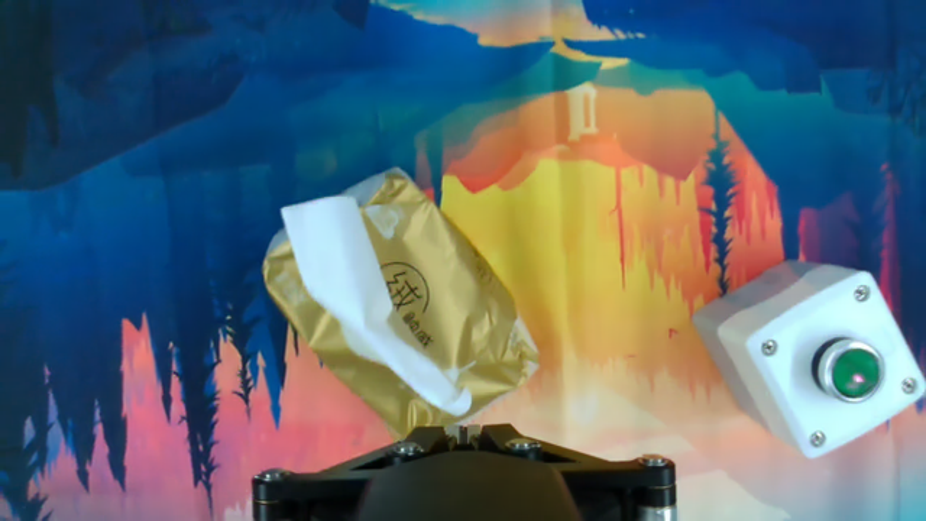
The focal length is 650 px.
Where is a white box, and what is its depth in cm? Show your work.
Pixel: (810, 355)
Endpoints: (766, 272), (859, 436)
Size in the image = √((859 - 766)² + (436 - 272)²) = 189 px
Physical size ≈ 9.7 cm
Depth = focal length × physical size / size in the image = 650 × 9.7 / 189 = 33.4 cm
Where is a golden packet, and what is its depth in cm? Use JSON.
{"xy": [398, 313], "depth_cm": 32.1}
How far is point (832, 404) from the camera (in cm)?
31.9
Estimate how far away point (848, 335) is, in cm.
31.4
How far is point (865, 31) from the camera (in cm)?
37.3
